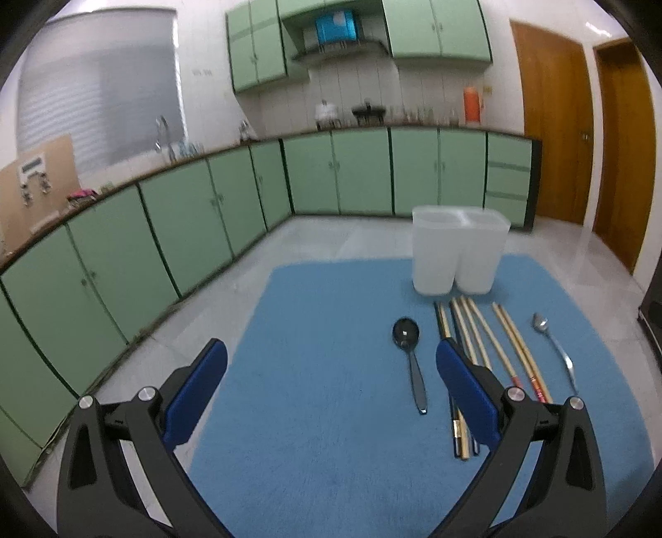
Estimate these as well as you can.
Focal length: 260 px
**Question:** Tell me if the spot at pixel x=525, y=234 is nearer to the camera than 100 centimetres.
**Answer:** no

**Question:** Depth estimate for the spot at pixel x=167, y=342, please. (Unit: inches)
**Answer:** 40.9 inches

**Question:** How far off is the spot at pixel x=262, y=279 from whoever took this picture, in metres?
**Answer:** 1.447 metres

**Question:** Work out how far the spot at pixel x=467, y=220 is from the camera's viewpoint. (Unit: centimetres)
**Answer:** 33.3 centimetres

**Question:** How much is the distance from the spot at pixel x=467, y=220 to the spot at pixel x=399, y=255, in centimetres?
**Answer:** 119.7 centimetres

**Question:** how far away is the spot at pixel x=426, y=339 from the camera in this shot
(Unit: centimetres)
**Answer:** 31.6 centimetres

